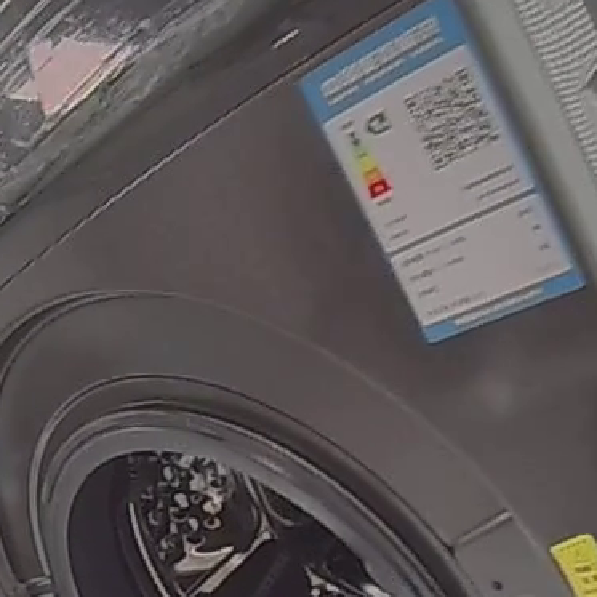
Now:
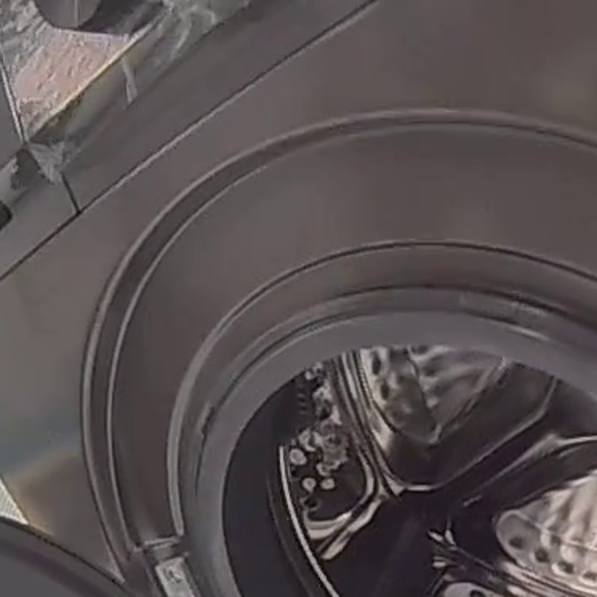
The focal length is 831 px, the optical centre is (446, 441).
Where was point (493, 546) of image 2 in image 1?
[357, 581]
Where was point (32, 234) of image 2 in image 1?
out of view
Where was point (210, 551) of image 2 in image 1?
[66, 591]
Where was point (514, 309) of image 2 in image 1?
[228, 430]
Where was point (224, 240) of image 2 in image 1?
[40, 365]
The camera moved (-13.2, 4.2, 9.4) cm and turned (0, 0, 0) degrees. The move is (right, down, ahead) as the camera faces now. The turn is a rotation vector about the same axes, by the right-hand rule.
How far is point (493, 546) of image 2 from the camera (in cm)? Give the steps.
Same point in image 1: (357, 581)
Lens distortion: small
With the camera's turn undone = (357, 581) rotated by (0, 0, 0) degrees = (357, 581)
Parallax in x = 357 - 493 = -136 px
Pixels from centre = 357 - 446 = -89 px
Depth = (focal length * move right - pixels from centre * move ahead) / parallax = (831 * (-13.2) - (-89) * 9.4) / (-136) = (-10969.2 - (-836.6)) / (-136) = -10132.6 / (-136) = 74.5 cm
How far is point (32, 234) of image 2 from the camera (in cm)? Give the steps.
Same point in image 1: out of view, so can't triangulate
Depth ≈ 37.8 cm
